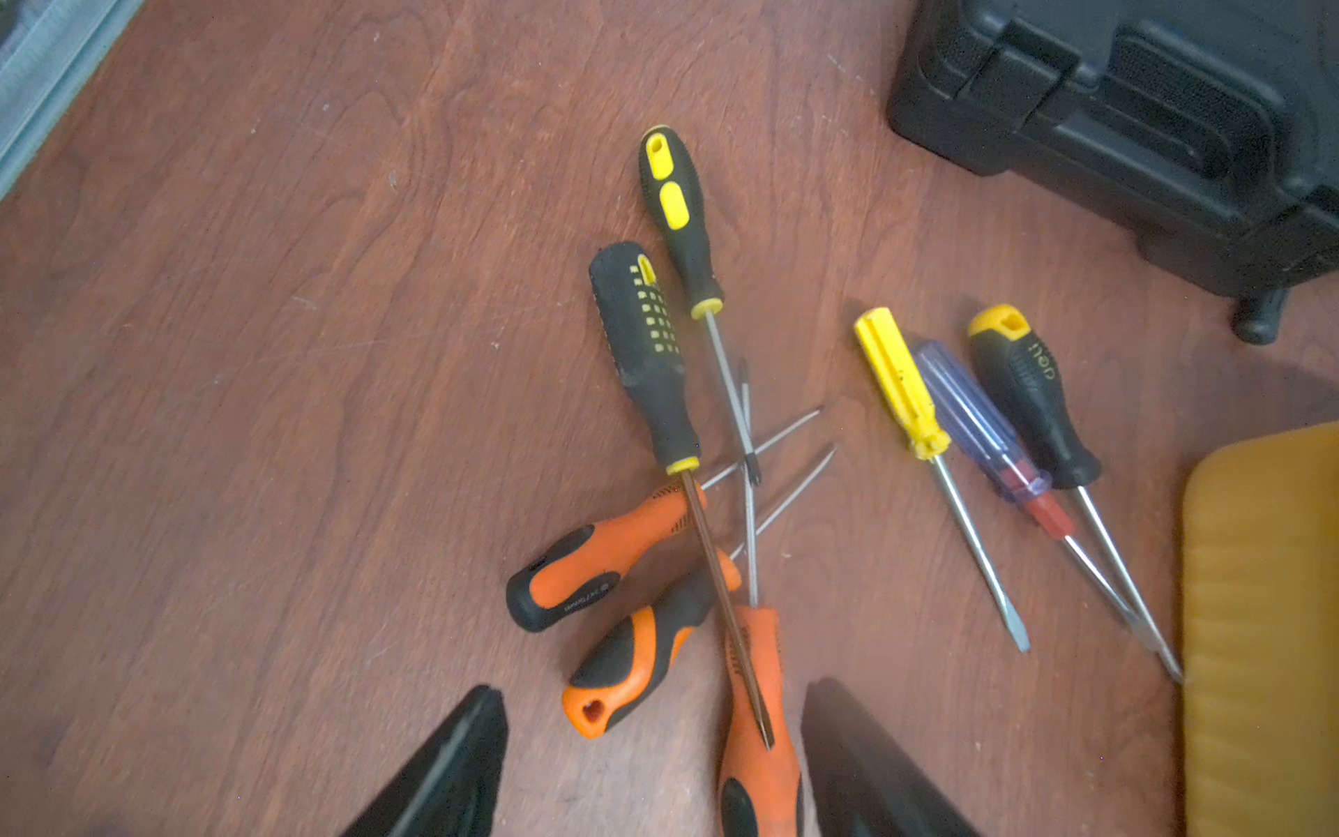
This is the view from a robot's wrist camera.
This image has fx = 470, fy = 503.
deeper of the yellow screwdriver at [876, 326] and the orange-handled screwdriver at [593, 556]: The yellow screwdriver.
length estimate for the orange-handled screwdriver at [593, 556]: 0.074 m.
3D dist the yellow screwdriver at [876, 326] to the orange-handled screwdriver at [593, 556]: 0.156 m.
